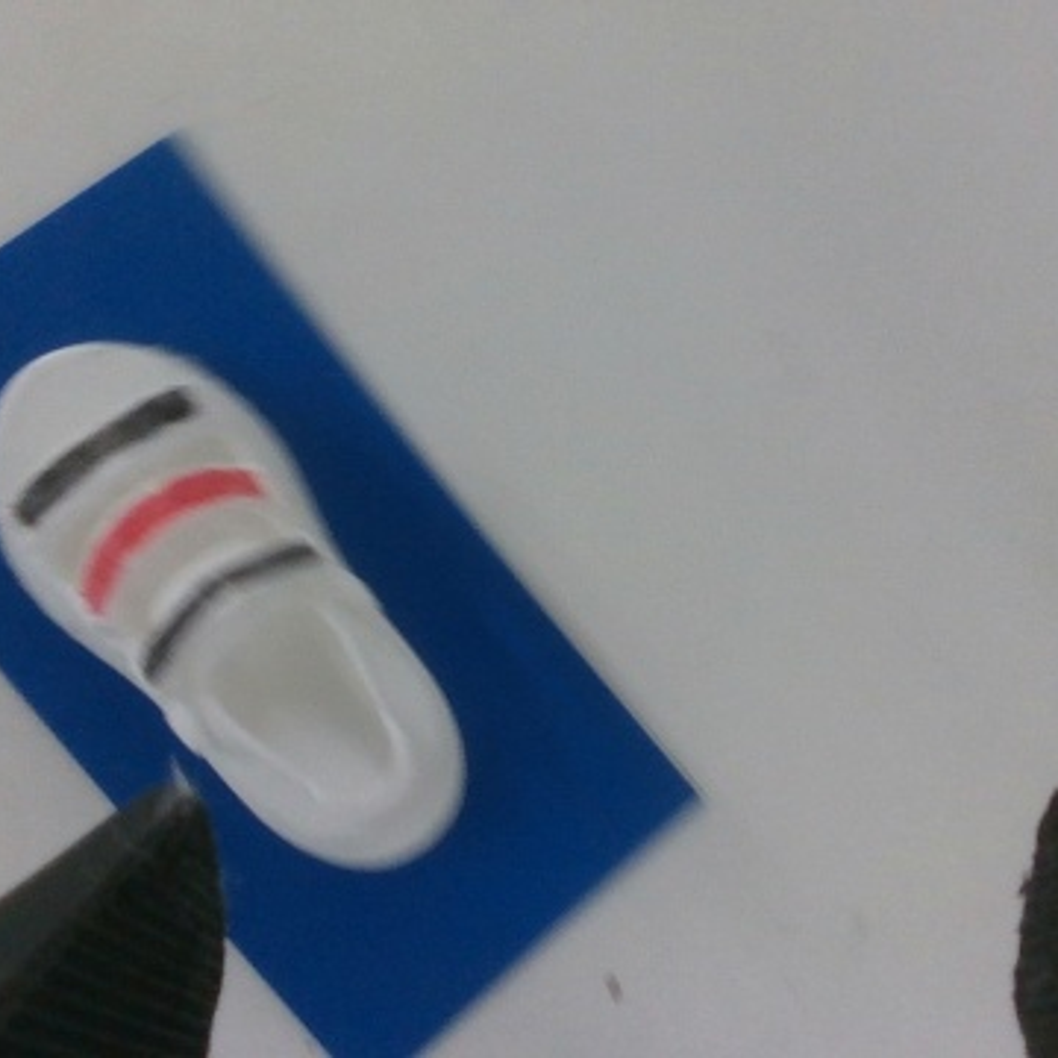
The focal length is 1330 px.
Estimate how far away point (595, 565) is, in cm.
31.6
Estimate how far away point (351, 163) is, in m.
0.311
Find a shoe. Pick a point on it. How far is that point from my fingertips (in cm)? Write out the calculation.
Where the fingertips would meet: pixel (627, 880), depth ≈ 11.9 cm
Shoe: pixel (163, 542), depth ≈ 25.9 cm
Ahead = object depth − fingertip depth = 25.9 − 11.9 = 14.0 cm
Right of the fingertips ≈ -8.3 cm
Down from the fingertips ≈ -2.8 cm
Straight-line distance = √(ahead² + right² + down²) = √(14.0² + (-8.3)² + (-2.8)²) = 16.5 cm
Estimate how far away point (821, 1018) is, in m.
0.312
